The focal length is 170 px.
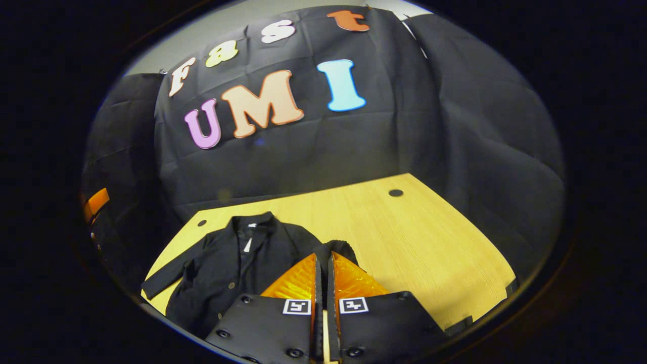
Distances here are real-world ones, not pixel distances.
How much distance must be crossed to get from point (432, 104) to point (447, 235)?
28.18 inches

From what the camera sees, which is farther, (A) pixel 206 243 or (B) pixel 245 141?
(B) pixel 245 141

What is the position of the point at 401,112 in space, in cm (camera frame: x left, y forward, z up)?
(-37.9, 61.1, 44.7)

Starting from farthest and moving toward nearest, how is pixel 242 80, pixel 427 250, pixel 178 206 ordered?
pixel 178 206 > pixel 242 80 > pixel 427 250

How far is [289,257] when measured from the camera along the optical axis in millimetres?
378

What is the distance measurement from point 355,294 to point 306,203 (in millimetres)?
587

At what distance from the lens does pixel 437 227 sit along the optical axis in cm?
37.5

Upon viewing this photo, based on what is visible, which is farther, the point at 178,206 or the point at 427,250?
the point at 178,206

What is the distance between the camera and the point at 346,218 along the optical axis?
0.523 meters

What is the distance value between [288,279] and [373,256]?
0.313m

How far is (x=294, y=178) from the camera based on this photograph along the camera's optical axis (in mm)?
830

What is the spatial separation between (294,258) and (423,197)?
48.5 cm

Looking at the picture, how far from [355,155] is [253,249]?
2.006 ft

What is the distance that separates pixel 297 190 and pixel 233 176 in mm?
378

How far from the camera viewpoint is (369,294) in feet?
0.262

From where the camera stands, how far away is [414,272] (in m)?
0.282

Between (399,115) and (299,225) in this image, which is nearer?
(299,225)

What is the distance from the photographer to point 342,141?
715mm

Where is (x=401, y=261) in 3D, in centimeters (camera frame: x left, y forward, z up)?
(-18.7, 32.2, -16.4)

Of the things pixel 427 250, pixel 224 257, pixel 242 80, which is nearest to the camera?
pixel 427 250

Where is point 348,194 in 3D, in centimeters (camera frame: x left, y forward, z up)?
(-11.4, 66.0, 1.6)

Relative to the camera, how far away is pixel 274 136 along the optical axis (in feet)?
2.396

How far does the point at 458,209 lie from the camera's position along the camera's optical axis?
735mm
